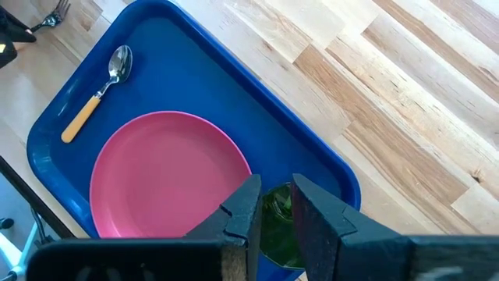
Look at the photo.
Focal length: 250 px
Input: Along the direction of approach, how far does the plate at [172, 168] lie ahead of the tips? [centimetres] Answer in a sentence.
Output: The gripper's remaining advance to be level with the plate at [172, 168] is 25.1 centimetres.
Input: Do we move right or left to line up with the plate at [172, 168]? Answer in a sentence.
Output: Compared with the jaws, the plate at [172, 168] is off to the left.
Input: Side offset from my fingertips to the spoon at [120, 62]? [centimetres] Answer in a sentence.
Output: Seen from the wrist camera, the spoon at [120, 62] is offset from the fingertips by 21.9 centimetres left.
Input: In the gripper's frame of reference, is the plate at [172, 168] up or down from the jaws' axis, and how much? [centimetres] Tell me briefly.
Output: It's 11.9 centimetres down in the gripper's frame.
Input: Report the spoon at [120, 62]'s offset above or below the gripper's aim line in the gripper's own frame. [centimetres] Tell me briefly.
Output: Move the gripper 3.4 centimetres up.
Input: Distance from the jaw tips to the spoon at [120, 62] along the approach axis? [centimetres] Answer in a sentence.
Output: For the fingertips to be even with the spoon at [120, 62], the arm must advance 31.1 centimetres.
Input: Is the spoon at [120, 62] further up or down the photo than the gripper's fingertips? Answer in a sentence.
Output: The spoon at [120, 62] is further up in the photo.
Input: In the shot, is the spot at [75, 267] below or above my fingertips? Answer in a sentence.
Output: In the shot, the spot at [75, 267] is below the fingertips.
